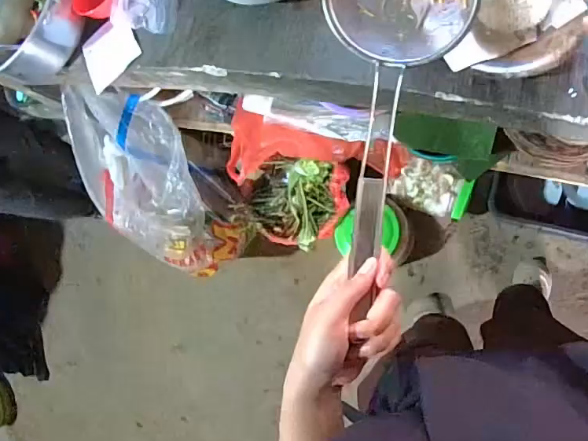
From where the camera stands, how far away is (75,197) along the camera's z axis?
4.774 ft

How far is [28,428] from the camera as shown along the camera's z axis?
193.1cm

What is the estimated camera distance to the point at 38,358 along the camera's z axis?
1.88 m

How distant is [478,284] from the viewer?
1298 mm

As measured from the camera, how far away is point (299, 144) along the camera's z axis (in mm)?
1000

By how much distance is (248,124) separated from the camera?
98.3 cm

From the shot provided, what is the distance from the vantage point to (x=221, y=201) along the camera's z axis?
1298 millimetres

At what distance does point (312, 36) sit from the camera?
1.755 feet

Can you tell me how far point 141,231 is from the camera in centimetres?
112.2

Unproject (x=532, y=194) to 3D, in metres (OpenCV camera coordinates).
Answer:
(0.639, -0.072, 1.190)

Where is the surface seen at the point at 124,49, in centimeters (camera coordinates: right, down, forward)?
(-25.5, -23.3, 62.8)
